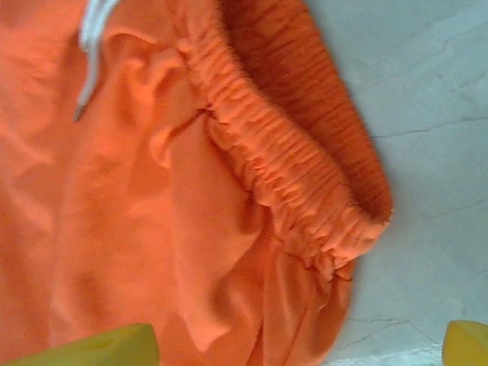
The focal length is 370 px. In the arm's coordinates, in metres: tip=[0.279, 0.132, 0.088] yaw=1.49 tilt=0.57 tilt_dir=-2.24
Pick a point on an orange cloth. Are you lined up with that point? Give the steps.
Orange cloth: pixel (211, 200)
Going straight down, the gripper lands at: (382, 260)
Error right in the picture ≈ -0.071 m
Error up in the picture ≈ 0.026 m
Picture right, in the arm's axes = (cos(yaw), sin(yaw)) = (cos(1.49), sin(1.49)) = (0.081, 0.997)
Picture up, in the arm's axes = (-sin(yaw), cos(yaw)) = (-0.997, 0.081)
Move = error right * picture right + error up * picture up = -0.071 * (0.081, 0.997) + 0.026 * (-0.997, 0.081) = (-0.032, -0.069) m
New position = tip + move = (0.279, 0.132) + (-0.032, -0.069) = (0.247, 0.063) m
Length of the move = sqrt((-0.032)^2 + (-0.069)^2) = 0.076 m
Lined up (within 0.02 m)? 0.076 >= 0.02, so no
